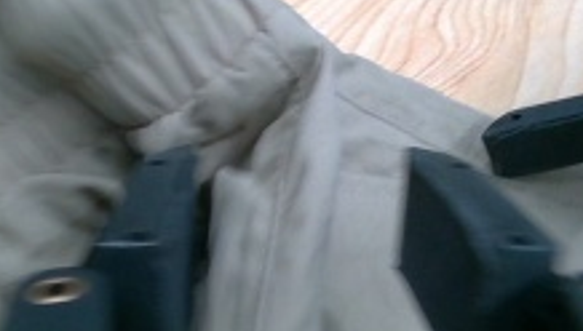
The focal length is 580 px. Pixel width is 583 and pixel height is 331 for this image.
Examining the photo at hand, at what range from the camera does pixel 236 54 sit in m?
0.17

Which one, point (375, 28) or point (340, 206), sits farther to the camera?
point (375, 28)

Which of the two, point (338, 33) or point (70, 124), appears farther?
point (338, 33)

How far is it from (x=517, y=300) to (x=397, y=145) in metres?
0.12

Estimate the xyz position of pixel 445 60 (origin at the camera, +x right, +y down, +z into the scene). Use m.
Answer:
(0.059, -0.041, 0.232)

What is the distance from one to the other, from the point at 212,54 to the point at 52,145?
0.05m

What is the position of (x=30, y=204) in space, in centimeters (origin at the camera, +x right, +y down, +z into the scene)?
(-7.2, 1.1, 15.4)

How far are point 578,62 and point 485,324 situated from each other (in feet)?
0.68

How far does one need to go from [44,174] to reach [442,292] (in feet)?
0.39

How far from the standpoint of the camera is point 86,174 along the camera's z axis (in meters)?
0.16

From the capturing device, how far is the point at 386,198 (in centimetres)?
18.2

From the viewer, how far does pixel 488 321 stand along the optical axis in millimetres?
77

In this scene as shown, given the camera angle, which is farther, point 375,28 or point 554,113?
point 375,28

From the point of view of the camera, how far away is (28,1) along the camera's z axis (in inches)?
5.91

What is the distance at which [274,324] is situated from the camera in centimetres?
13.6

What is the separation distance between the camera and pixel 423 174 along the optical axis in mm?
97

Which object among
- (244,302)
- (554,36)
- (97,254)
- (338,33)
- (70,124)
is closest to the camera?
(97,254)

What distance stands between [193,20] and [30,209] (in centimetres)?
7.0

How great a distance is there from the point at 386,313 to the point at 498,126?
2.89 inches

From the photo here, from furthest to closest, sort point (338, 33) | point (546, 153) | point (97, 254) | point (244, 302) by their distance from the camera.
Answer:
point (338, 33) → point (546, 153) → point (244, 302) → point (97, 254)

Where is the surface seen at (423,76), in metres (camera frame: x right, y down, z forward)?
(0.049, -0.034, 0.223)

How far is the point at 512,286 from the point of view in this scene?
77mm

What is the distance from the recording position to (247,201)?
0.538 feet
